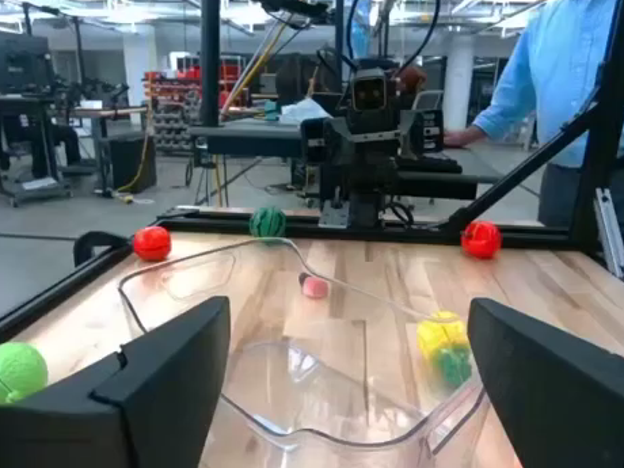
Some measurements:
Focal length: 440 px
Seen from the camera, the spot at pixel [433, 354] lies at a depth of 0.422 metres.
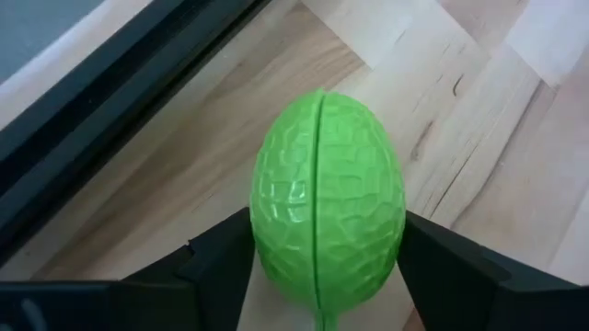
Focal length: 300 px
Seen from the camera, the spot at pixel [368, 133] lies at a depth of 0.086 metres.
